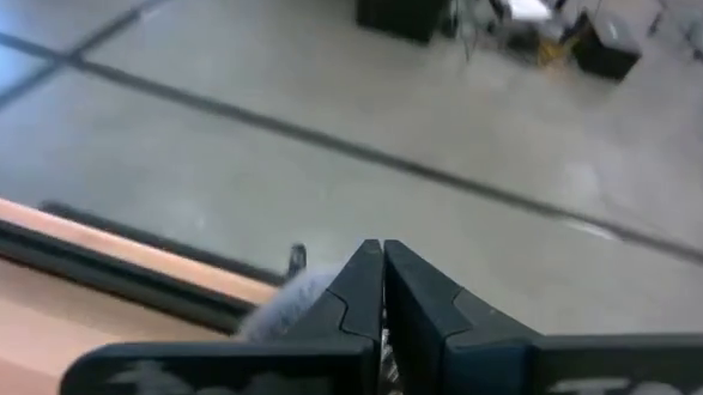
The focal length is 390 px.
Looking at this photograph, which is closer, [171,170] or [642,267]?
[171,170]

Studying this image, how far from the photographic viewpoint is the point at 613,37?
2446 millimetres

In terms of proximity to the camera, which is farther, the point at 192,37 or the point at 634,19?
the point at 634,19

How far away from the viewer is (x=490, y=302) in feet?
4.235

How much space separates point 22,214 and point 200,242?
991 mm

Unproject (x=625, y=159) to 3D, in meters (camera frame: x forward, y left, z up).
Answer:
(1.951, -1.392, 0.191)

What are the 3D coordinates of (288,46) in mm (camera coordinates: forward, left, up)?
(2002, 328, 785)

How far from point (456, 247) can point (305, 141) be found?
0.722 meters

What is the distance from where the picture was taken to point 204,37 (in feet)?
6.304

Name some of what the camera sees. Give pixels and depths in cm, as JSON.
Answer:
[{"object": "grey fluffy tuft", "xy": [290, 298], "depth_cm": 14.1}]

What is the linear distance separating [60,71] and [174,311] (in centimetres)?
183.0

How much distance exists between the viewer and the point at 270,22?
2.120 m

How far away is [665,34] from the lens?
3.208 m

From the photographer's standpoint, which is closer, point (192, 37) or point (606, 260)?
point (606, 260)

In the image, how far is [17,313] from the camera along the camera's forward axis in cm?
23.8

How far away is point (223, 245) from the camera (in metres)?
1.234

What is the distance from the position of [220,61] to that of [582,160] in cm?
180.0

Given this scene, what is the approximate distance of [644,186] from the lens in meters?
1.845
